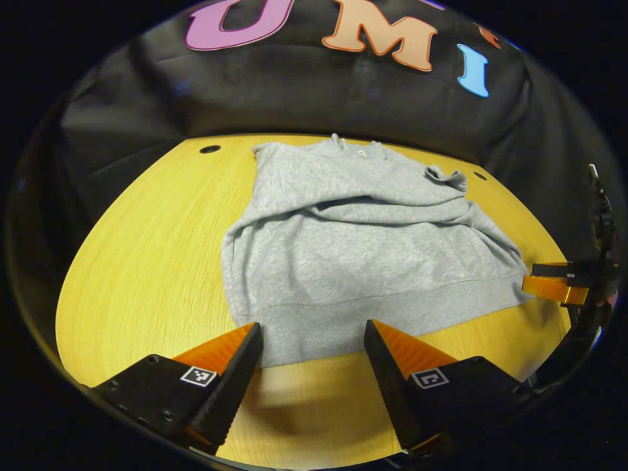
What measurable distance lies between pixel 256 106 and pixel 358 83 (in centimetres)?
27.8

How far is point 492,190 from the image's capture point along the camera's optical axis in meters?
0.453

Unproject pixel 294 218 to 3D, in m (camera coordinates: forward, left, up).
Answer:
(0.243, 0.023, 0.023)

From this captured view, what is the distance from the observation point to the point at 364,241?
237mm

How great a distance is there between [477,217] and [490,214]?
147 mm

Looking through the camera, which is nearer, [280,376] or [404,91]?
[280,376]

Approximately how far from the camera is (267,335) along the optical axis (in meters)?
0.141

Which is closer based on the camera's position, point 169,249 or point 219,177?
point 169,249

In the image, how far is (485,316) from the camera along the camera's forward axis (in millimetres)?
166

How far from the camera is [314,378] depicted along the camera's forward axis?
0.123 m

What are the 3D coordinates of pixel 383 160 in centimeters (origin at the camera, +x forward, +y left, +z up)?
(41.5, -15.0, 18.7)

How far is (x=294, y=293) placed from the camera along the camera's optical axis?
0.570ft

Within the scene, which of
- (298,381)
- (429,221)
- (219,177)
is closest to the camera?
(298,381)

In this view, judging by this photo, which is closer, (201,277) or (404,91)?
(201,277)

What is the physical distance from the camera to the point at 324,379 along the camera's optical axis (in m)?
0.123

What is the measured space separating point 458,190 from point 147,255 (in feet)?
1.679

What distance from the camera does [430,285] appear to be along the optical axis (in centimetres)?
19.3

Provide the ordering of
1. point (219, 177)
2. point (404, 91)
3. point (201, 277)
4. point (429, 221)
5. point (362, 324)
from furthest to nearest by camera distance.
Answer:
point (404, 91), point (219, 177), point (429, 221), point (201, 277), point (362, 324)

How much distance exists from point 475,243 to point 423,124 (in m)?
0.484

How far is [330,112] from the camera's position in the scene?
0.474 meters

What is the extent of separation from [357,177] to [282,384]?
0.284 meters

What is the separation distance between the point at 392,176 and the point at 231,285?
1.072ft

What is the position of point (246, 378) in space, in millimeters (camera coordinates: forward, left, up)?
(89, 39, -93)
